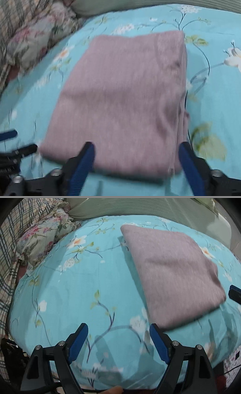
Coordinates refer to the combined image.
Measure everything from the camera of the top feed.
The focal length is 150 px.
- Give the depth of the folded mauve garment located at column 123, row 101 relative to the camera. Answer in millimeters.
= 197
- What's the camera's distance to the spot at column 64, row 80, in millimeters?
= 366
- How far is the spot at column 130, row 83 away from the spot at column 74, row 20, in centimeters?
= 62.5
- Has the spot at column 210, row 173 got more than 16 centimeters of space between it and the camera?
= no
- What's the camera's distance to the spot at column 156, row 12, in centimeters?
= 42.9
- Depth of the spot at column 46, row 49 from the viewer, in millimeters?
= 589
